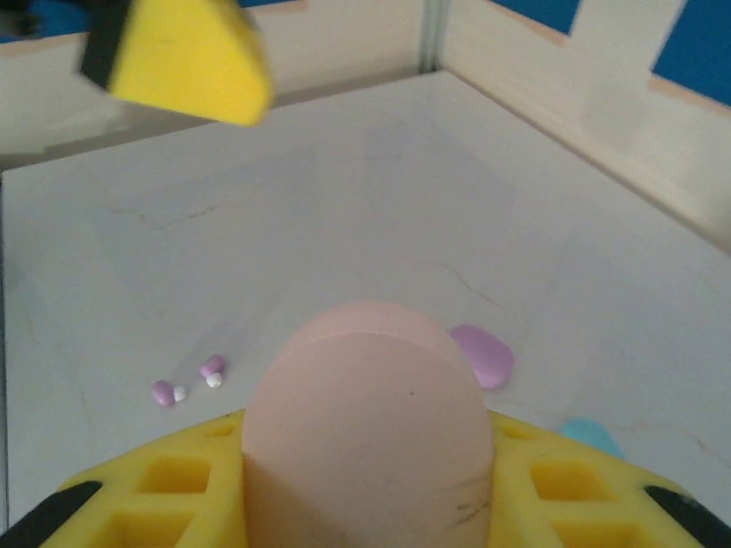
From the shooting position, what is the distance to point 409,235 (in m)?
0.51

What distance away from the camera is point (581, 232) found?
516 millimetres

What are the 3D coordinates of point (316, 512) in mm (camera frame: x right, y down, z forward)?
(-7, 36, 67)

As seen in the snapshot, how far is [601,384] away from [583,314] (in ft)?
0.25

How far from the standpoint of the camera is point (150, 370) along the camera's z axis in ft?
1.25

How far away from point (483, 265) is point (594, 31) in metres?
0.35

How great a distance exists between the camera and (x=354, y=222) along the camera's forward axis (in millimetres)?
518

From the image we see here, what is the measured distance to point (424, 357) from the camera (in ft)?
0.22

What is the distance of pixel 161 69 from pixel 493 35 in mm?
691

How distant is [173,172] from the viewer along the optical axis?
0.58 metres

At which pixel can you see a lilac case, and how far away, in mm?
[482,354], 372 mm

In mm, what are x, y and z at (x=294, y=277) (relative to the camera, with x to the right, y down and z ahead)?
(-69, 6, 457)

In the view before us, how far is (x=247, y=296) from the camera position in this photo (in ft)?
1.44

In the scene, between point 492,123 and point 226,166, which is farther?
point 492,123

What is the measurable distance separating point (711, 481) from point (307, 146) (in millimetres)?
556

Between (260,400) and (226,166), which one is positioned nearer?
(260,400)

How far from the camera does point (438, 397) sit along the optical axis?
0.07 metres

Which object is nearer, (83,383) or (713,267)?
(83,383)

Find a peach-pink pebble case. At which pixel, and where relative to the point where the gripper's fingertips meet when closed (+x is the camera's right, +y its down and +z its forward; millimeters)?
(366, 422), offset (-1, -12, -28)
